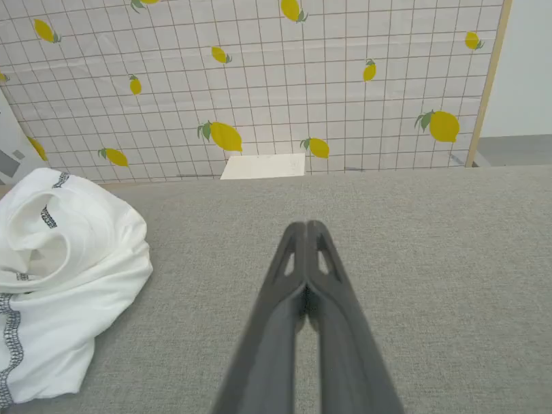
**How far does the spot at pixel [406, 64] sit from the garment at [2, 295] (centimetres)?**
The garment at [2, 295] and the spot at pixel [406, 64] sit about 83.9 centimeters from each other.

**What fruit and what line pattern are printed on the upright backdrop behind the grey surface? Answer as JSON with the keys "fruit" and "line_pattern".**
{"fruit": "lemon", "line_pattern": "grid"}

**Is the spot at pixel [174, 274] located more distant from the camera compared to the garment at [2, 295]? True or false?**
True.

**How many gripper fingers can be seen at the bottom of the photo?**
There are two gripper fingers.

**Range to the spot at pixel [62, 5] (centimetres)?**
The spot at pixel [62, 5] appears at a camera distance of 75.7 centimeters.

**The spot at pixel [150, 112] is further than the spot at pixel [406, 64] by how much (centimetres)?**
Compared with the spot at pixel [406, 64], the spot at pixel [150, 112] is farther from the lens by 12.7 centimeters.

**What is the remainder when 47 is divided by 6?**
The remainder is 5.

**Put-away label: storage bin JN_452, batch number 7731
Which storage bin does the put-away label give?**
The label gives storage bin JN_452.

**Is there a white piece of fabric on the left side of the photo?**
Yes, a white piece of fabric is on the left side.

